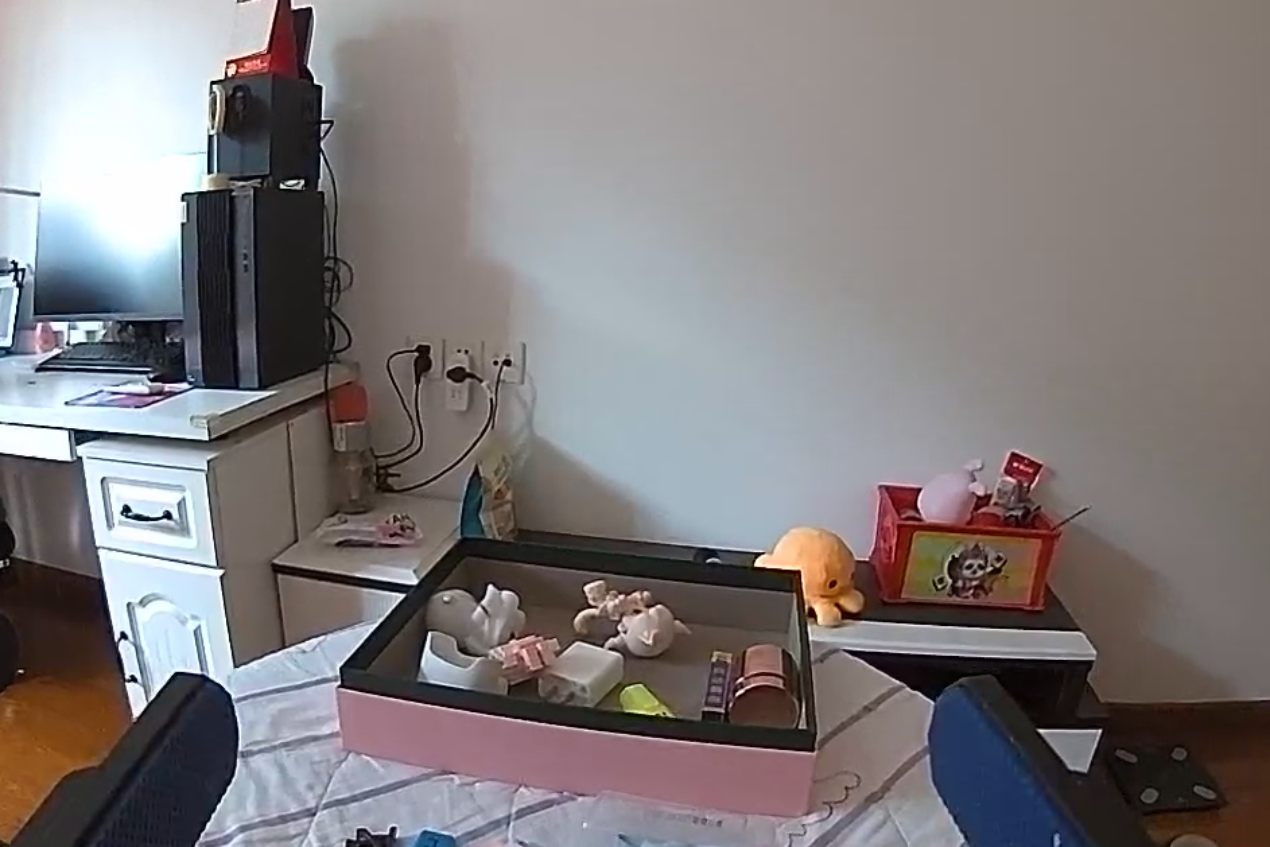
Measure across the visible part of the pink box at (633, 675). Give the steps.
True size ≈ 29.3 cm
Edges: (363, 643), (812, 697)
Apparent size = √((812 - 363)² + (697 - 643)²) = 452 px
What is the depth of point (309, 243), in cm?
155.5
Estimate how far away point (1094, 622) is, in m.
1.58
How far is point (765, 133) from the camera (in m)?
1.50
